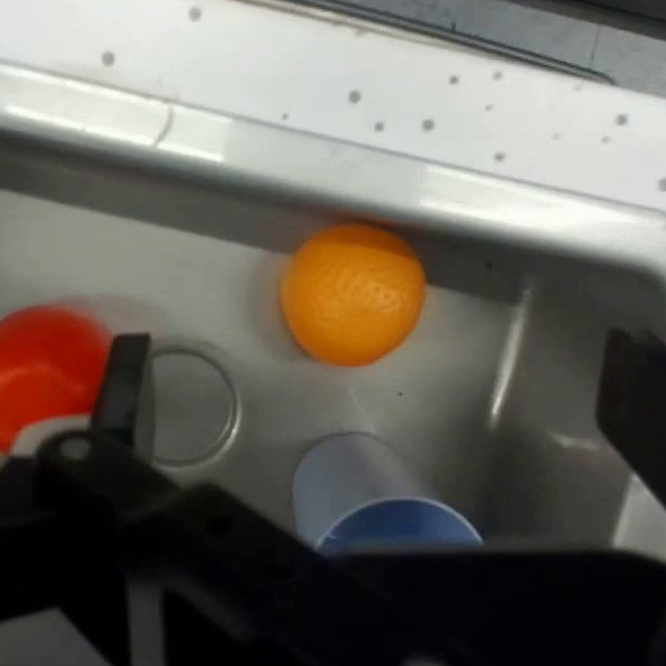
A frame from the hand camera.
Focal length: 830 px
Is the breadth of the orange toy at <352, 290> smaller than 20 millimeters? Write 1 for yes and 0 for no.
0

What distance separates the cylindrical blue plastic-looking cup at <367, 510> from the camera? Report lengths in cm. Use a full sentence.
The z-distance from the camera to the cylindrical blue plastic-looking cup at <367, 510> is 21 centimeters.

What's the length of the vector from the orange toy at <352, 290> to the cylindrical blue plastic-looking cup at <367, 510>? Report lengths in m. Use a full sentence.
The real-world distance between the orange toy at <352, 290> and the cylindrical blue plastic-looking cup at <367, 510> is approximately 0.06 meters.

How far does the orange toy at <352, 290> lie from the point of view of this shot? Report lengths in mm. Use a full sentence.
The orange toy at <352, 290> has a depth from the camera of 232 millimeters.

